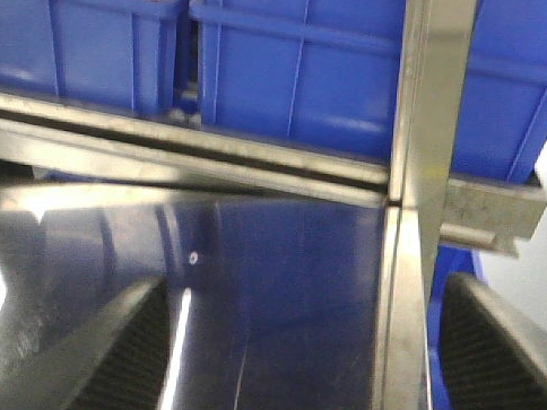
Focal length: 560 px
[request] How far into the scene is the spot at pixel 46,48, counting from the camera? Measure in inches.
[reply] 28.0in or so.
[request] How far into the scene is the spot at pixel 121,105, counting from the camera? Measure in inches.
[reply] 29.2in or so.
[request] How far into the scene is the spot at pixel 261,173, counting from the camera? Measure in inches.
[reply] 27.9in or so.
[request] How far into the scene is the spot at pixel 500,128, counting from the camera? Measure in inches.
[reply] 27.0in or so.
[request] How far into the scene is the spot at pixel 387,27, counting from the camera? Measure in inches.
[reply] 25.2in or so.
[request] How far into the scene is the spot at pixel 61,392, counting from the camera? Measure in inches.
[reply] 3.0in or so.
